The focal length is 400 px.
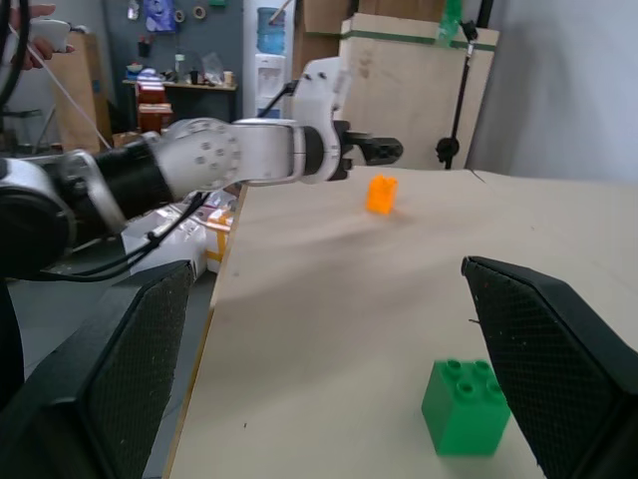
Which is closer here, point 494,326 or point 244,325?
point 494,326

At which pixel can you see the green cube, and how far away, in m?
[466, 405], 0.188 m

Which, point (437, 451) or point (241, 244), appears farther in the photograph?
point (241, 244)

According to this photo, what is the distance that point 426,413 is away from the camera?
22.0 centimetres

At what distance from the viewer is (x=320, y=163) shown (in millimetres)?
369

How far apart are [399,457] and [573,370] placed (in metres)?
0.163

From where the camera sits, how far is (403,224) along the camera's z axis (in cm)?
47.8

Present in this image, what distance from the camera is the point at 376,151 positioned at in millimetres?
403

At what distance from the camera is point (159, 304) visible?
0.081 m

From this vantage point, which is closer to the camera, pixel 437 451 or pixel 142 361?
pixel 142 361

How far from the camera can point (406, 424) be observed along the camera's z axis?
0.217m

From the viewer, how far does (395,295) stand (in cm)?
33.2

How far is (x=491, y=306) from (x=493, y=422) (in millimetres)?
137

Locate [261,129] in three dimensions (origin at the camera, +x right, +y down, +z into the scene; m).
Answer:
(-0.042, -0.088, 0.321)

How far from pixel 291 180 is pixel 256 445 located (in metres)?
0.227

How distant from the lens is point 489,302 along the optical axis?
91 millimetres

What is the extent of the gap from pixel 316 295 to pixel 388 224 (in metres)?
0.185

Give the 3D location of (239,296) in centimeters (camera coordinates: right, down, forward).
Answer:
(-5.9, 4.7, 31.4)
